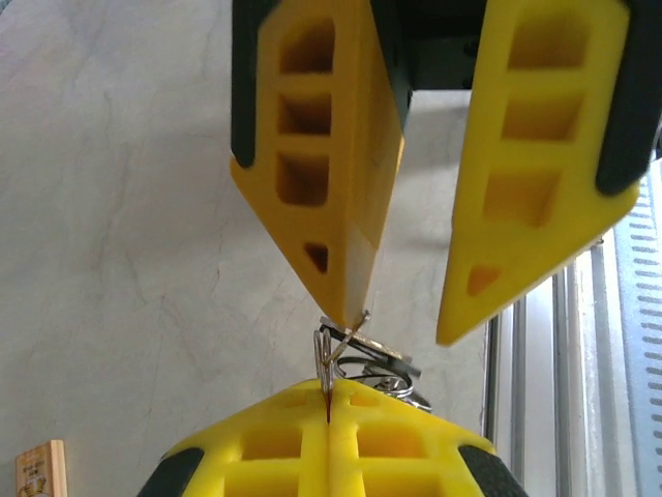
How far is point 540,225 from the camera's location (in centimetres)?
6.4

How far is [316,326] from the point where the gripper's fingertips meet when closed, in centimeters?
24.6

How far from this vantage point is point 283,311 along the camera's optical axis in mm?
347

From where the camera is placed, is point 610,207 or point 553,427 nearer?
point 610,207

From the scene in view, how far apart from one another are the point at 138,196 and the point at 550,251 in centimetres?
42.7

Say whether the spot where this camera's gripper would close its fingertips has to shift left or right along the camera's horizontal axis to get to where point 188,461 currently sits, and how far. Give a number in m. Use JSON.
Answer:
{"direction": "left", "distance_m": 0.021}

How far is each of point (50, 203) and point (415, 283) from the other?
0.387 m

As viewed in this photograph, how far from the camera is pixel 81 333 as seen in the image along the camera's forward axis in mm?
359

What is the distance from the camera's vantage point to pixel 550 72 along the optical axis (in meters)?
0.060

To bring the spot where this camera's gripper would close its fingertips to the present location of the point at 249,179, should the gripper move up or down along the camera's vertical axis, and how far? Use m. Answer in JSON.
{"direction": "up", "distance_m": 0.049}

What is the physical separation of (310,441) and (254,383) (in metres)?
0.273

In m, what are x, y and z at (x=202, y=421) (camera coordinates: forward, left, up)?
(0.315, 0.096, -0.134)

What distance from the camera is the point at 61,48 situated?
0.546m

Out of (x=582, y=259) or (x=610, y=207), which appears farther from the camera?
(x=582, y=259)

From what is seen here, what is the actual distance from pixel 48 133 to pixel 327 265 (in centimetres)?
53.7

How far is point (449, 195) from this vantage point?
0.377 metres

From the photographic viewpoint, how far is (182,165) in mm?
431

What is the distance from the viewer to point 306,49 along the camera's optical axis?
2.97 inches

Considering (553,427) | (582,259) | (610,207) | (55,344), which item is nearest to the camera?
(610,207)

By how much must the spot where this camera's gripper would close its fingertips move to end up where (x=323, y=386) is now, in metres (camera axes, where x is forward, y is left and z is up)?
(-0.008, 0.001, 0.007)

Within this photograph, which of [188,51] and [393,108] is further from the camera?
[188,51]

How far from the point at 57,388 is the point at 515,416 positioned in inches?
14.47

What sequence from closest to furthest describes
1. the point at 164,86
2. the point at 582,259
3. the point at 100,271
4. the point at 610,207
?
the point at 610,207
the point at 582,259
the point at 100,271
the point at 164,86

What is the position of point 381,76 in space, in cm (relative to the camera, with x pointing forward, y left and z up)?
(8.3, -1.1, 3.6)

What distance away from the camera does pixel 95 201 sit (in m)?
0.423

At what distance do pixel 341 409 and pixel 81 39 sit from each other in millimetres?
662

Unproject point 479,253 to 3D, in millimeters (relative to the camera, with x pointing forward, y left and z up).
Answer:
(66, -25, -1)
